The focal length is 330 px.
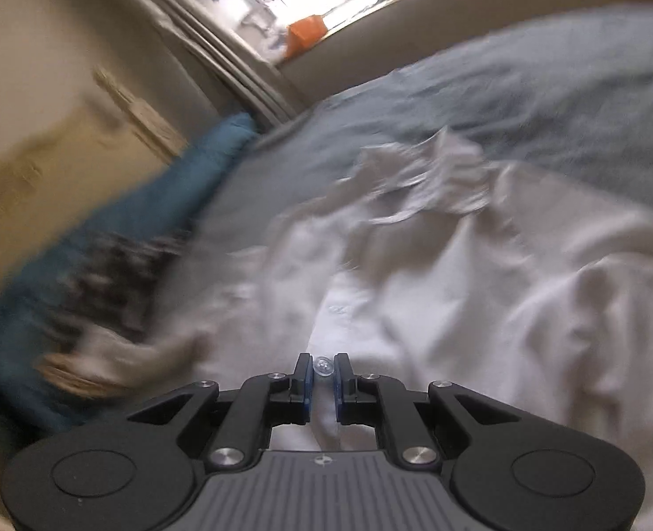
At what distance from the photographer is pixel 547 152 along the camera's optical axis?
0.255m

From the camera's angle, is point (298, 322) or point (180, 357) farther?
point (180, 357)

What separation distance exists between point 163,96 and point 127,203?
768 mm

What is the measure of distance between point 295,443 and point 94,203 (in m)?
1.329

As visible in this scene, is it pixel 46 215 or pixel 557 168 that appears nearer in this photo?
pixel 557 168

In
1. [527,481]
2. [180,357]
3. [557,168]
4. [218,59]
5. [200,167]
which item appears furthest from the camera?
[218,59]

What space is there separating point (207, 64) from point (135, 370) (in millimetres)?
1421

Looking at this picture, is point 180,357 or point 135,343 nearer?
point 180,357

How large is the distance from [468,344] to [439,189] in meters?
0.141

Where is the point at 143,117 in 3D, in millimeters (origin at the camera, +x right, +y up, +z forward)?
(-824, 681, 1231)

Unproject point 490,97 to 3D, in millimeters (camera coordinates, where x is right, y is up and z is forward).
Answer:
(224, 234, 375)

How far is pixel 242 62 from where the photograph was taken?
134.3cm

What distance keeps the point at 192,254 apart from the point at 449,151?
593mm

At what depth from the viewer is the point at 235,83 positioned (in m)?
1.341

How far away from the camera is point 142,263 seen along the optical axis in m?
0.683

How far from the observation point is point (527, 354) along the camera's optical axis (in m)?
0.155

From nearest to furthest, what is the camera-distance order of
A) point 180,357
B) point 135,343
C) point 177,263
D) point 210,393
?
point 210,393
point 180,357
point 135,343
point 177,263

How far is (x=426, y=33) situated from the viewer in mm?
1076

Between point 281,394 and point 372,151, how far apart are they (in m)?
0.375

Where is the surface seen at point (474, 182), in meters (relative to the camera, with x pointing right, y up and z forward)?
(0.124, 0.070, 0.253)

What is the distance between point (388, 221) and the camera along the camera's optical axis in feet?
0.979

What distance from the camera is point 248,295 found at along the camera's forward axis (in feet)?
1.313

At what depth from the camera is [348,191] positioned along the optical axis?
1.348 ft
